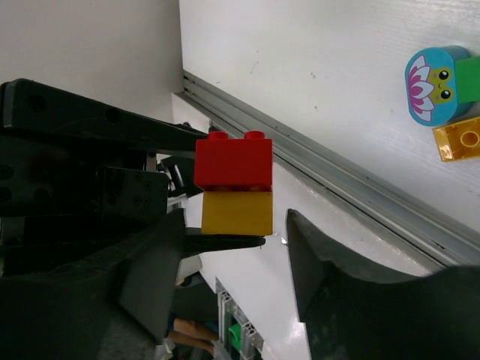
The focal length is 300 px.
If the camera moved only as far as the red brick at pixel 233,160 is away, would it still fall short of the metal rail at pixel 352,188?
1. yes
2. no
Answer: 1.
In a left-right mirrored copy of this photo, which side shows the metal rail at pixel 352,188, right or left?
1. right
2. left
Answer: 2.
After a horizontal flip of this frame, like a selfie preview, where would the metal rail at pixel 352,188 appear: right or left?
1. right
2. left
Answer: 2.
